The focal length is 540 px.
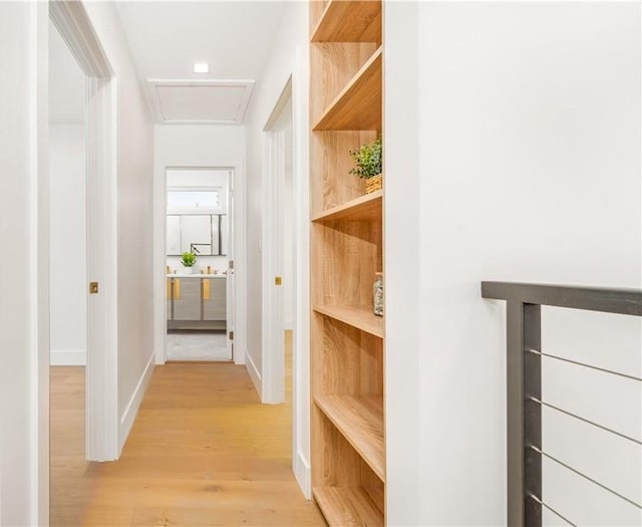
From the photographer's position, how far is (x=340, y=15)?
2.03m

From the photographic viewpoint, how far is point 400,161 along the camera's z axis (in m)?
1.33

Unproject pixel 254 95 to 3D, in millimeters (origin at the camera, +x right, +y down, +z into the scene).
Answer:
(-536, -1347, 4383)

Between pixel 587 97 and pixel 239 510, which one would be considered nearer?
pixel 587 97

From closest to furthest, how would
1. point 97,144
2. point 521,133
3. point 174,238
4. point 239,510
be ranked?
point 521,133 < point 239,510 < point 97,144 < point 174,238

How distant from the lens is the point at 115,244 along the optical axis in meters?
2.86

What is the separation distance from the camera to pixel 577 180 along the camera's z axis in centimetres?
128

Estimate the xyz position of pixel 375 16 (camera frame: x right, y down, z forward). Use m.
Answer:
(0.21, -0.94, 2.07)

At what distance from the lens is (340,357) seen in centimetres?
233

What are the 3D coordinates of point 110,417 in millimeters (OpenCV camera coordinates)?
(-1076, 786, 2791)

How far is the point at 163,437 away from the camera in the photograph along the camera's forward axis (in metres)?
3.14

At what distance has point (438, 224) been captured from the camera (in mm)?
1222

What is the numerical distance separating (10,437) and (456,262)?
3.77 feet

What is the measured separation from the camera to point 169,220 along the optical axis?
7.75 m

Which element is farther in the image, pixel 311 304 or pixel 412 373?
pixel 311 304

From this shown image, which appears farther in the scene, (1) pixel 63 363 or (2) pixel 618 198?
(1) pixel 63 363

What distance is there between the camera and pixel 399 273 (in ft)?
4.40

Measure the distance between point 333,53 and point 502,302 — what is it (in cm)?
150

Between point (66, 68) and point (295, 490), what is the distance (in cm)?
318

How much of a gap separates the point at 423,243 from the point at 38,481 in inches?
48.4

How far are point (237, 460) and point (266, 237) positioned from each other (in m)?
1.67

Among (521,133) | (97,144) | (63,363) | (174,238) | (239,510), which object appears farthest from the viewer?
(174,238)

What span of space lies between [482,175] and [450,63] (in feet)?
0.85
